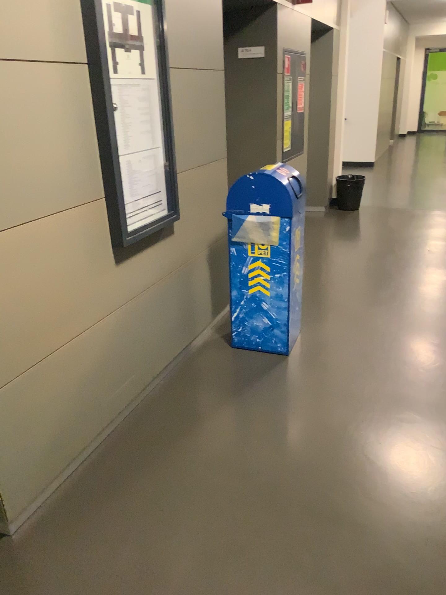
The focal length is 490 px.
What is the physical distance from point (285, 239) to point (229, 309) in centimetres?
58

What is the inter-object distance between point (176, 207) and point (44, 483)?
148cm

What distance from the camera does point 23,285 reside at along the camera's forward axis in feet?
5.63

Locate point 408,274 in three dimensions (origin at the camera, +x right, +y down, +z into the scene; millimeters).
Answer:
(1557, -139, 4117)

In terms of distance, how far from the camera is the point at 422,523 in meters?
1.78

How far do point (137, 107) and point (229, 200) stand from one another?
744mm

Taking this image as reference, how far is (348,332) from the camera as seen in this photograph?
10.5 ft

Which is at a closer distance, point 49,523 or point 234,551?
point 234,551

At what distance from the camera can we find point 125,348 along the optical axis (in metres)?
2.38

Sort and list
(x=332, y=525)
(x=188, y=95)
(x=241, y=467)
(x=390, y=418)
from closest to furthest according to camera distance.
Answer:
(x=332, y=525) < (x=241, y=467) < (x=390, y=418) < (x=188, y=95)

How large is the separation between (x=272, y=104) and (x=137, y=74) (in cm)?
213

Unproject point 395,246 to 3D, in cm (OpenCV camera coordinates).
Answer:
(168, -43, 481)

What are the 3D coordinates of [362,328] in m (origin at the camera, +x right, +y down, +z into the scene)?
(0.93, 0.24, 3.26)

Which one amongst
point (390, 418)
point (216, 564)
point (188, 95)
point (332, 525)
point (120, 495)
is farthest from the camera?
point (188, 95)

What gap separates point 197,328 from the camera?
318cm

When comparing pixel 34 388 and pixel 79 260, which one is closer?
pixel 34 388

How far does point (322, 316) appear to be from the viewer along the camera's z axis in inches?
136

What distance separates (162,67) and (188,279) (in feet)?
3.83

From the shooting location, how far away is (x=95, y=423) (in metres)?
2.21

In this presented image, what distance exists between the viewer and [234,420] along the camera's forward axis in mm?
2395

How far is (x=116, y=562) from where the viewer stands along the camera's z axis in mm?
1677

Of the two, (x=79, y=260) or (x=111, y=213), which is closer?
(x=79, y=260)

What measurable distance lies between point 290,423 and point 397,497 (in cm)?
60
